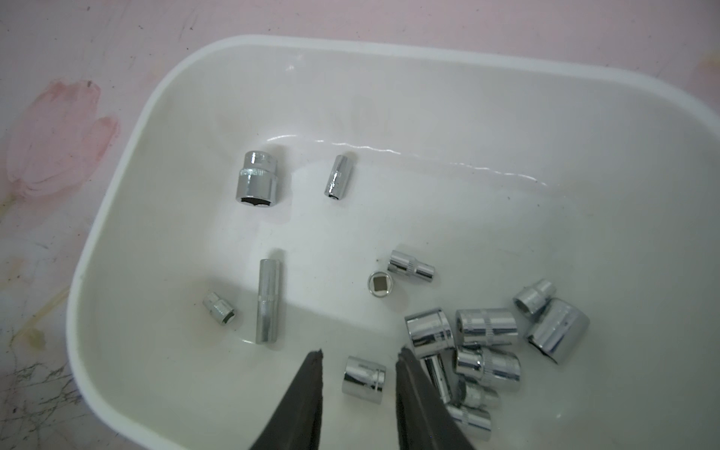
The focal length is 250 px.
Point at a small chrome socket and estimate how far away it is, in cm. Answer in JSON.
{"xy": [403, 264], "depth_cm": 14.9}
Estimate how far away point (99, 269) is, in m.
0.114
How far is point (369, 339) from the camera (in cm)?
14.8
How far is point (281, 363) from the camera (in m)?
0.154
